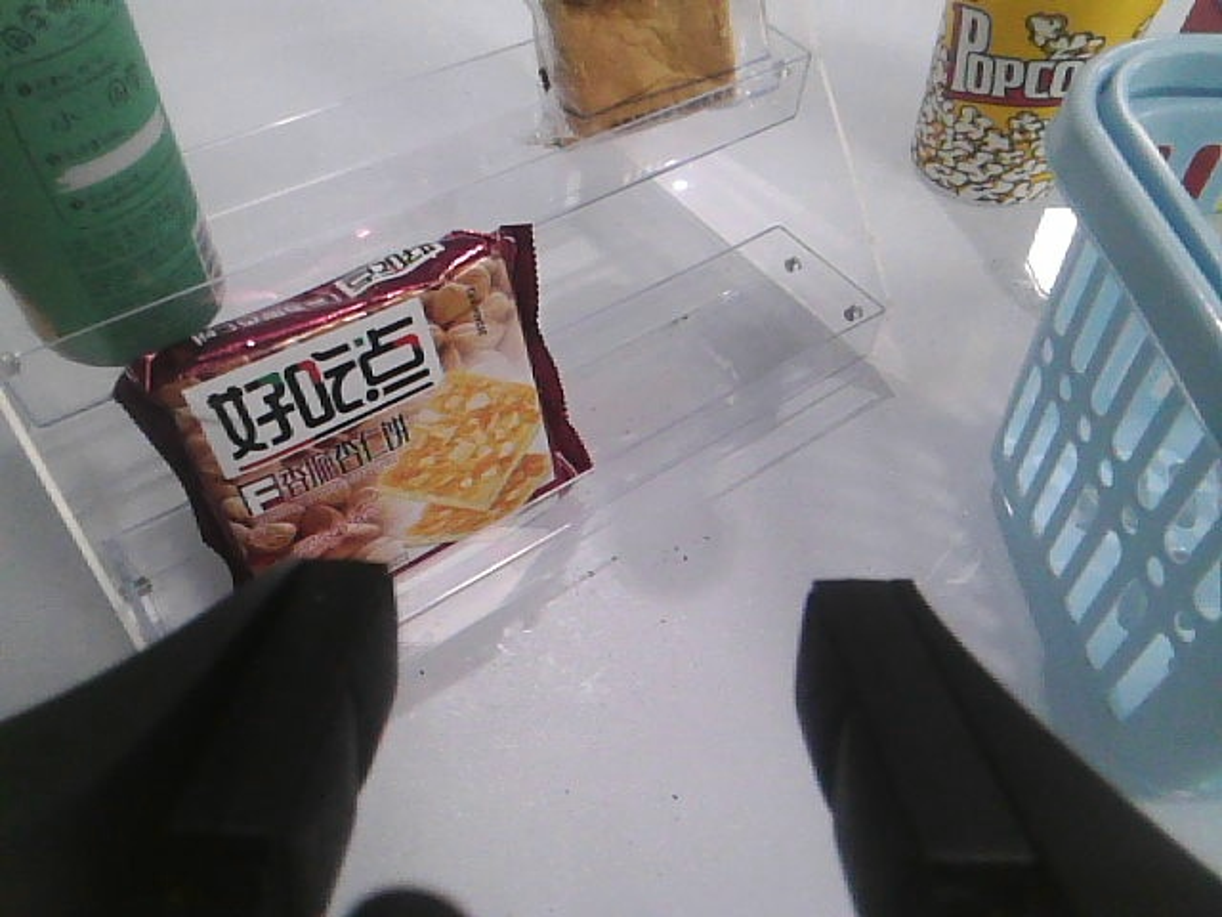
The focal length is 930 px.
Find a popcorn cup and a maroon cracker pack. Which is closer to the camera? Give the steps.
Popcorn cup: at (1007, 56), depth ≈ 49.4 cm
Maroon cracker pack: at (371, 419), depth ≈ 32.6 cm
Comparison: 32.6 < 49.4
Closer: maroon cracker pack
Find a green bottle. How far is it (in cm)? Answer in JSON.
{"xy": [104, 234], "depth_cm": 28.3}
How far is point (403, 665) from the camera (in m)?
0.366
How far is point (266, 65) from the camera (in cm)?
63.9
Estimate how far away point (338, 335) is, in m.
0.303
